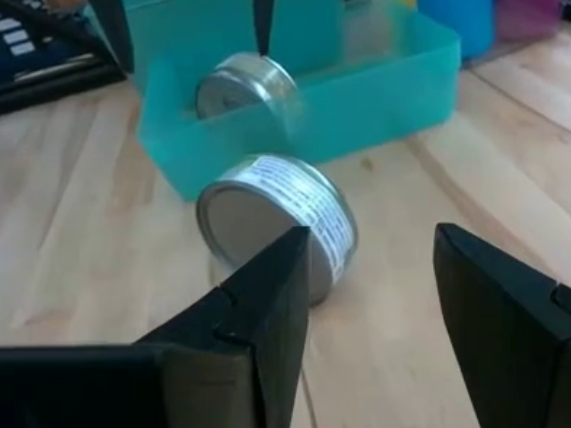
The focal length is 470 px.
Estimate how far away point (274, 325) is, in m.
0.069
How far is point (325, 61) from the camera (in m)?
0.534
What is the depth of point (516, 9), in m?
0.459
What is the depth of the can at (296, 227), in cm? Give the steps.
True size ≈ 7.8 cm
Edge pixels: (211, 185), (351, 255)
Apparent size = √((351 − 211)² + (255 − 185)²) = 157 px
Depth = focal length × true size ÷ apparent size = 470 × 7.8 ÷ 157 = 23.4 cm
